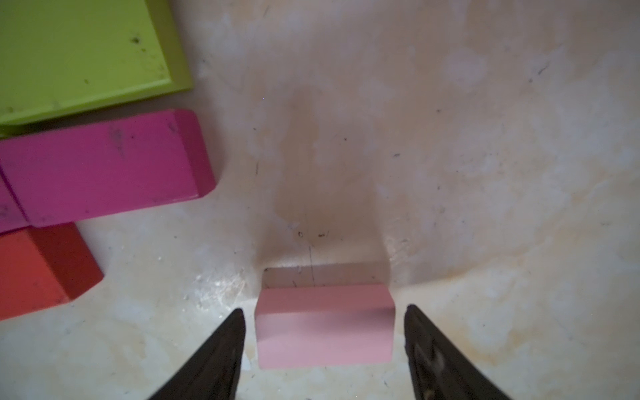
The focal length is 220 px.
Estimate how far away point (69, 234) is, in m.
0.090
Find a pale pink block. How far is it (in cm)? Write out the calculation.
Location: (330, 325)
Edges: (256, 329), (393, 324)
Size in pixels = √((393 − 256)² + (329 − 324)²) = 137 px
Physical size ≈ 5.8 cm
Distance from the camera = focal length × physical size ÷ size in pixels = 220 × 5.8 ÷ 137 = 9.3 cm
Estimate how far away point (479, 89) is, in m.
0.090
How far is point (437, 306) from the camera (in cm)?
11.4
